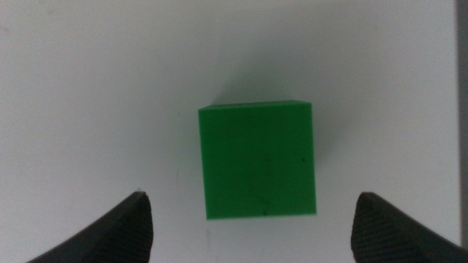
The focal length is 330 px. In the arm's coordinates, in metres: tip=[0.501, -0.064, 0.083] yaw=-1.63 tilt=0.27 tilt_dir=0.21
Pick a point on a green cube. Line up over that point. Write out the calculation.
Green cube: pixel (257, 161)
Where the gripper would land: (253, 194)
Gap right in the image ~ 0.001 m
Gap up in the image ~ 0.016 m
Image right, in the arm's axes = (cos(yaw), sin(yaw)) = (cos(-1.63), sin(-1.63)) = (-0.059, -0.998)
Image up, in the arm's axes = (-sin(yaw), cos(yaw)) = (0.998, -0.059)
Move = gap right * image right + gap up * image up = 0.001 * (-0.059, -0.998) + 0.016 * (0.998, -0.059) = (0.016, -0.002) m
New position = tip + move = (0.501, -0.064) + (0.016, -0.002) = (0.517, -0.066) m
Distance to move = sqrt(0.016**2 + (-0.002)**2) = 0.016 m
Lined up to begin with (within 0.02 m)? 0.016 < 0.02, so yes
